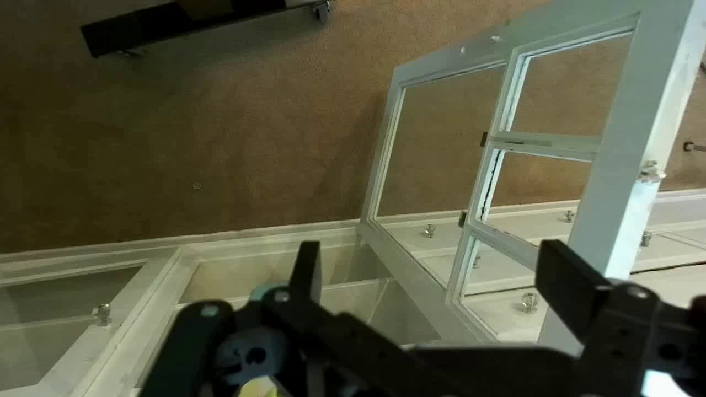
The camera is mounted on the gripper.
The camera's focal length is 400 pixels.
<question>Find how much deeper the spot at 560,85 is than the spot at 604,138 in this image.
Options: 50.0 in | 34.1 in</question>
<answer>34.1 in</answer>
<question>I want the one farther from the camera, the spot at 23,196 or the spot at 521,74.
Options: the spot at 521,74 | the spot at 23,196</question>
<answer>the spot at 23,196</answer>
<question>How far does the spot at 370,18 lie from the point of view of this shot?
Options: 47.1 in | 6.2 in | 12.2 in | 24.0 in</question>
<answer>47.1 in</answer>
<question>Estimate the real-world distance between the spot at 23,196 and the spot at 521,74.
Options: 75.7 in | 114.6 in | 50.0 in</question>
<answer>50.0 in</answer>
<question>i need the depth for the spot at 94,124
Options: 20.3 in | 9.4 in | 43.4 in</question>
<answer>43.4 in</answer>
<question>How far into the scene is the spot at 424,224, counting from the camera?
Options: 96.0 in | 49.4 in</question>
<answer>49.4 in</answer>
